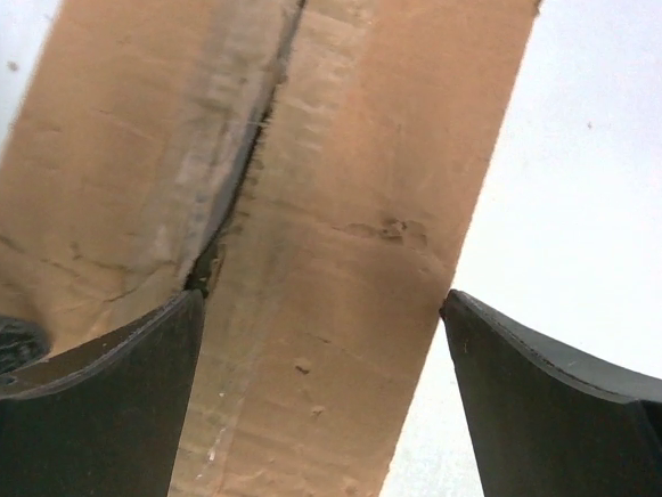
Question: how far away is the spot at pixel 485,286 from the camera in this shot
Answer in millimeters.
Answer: 259

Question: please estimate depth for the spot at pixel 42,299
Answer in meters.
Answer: 0.142

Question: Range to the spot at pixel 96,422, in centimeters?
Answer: 8.1

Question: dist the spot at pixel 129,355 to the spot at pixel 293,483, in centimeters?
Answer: 7.6

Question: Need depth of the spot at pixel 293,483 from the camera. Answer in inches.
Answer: 5.5

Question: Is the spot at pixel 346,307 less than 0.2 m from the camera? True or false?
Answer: True

